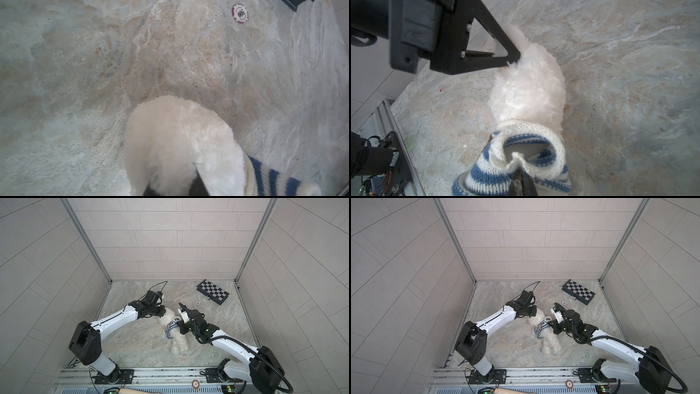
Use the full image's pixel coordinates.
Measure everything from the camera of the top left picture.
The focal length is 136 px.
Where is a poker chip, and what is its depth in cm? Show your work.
Position in the image: (239, 14)
Edges: (239, 3), (239, 23)
Span in pixels = 23 - 3 = 20 px
Real span ≈ 4.2 cm
Distance = focal length * real span / span in pixels = 136 * 4.2 / 20 = 28.6 cm
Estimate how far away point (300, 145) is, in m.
0.311
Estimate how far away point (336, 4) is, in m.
0.434
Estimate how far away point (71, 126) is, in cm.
18.5
